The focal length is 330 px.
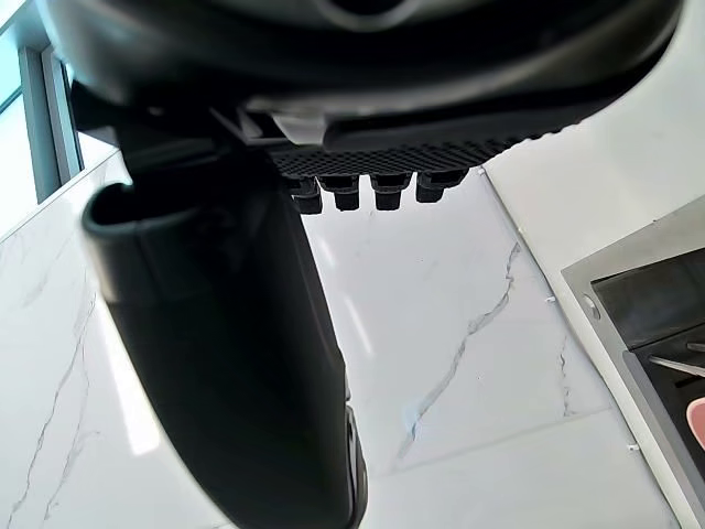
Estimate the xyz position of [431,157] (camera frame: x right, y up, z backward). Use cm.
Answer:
(1.6, 2.5, -7.4)

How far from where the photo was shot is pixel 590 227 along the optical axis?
0.965ft

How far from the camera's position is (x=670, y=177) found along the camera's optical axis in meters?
0.18

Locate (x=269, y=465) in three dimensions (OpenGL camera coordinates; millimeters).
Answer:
(-17, -37, -62)

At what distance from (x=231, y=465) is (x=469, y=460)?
0.50 m

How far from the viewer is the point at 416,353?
50.0cm

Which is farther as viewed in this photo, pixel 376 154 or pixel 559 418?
pixel 559 418

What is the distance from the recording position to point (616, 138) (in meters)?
0.21

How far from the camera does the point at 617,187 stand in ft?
0.77

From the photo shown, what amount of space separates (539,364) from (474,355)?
8.3 centimetres

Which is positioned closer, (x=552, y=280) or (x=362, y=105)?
(x=362, y=105)

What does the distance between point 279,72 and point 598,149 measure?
0.27 meters

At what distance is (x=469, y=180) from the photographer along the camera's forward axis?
50.4 cm

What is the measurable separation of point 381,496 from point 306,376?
539 millimetres

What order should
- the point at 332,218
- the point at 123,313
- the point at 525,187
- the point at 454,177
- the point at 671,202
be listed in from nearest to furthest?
1. the point at 123,313
2. the point at 454,177
3. the point at 671,202
4. the point at 525,187
5. the point at 332,218

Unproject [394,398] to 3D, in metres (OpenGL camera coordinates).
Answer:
(0.055, -0.198, -0.502)

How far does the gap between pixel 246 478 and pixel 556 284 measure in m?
0.47

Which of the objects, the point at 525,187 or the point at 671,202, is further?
the point at 525,187

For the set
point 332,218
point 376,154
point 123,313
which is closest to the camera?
point 123,313

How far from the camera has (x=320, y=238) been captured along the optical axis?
0.57 meters

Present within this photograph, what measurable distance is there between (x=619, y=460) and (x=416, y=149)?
1.756 ft

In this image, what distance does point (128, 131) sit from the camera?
0.05m

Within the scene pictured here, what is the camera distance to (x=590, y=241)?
0.31 m
